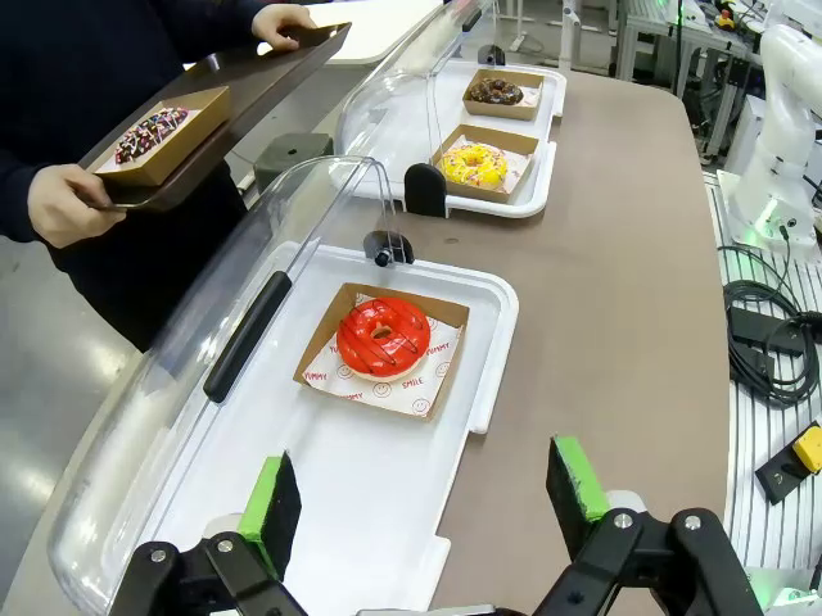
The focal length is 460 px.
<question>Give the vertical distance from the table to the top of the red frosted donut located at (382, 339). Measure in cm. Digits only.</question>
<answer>4.4</answer>
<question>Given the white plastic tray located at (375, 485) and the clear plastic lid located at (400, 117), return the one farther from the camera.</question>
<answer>clear plastic lid</answer>
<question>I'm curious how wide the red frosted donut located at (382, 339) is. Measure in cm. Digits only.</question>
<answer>9.2</answer>
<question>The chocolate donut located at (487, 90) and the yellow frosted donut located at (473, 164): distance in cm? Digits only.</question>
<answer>22.0</answer>
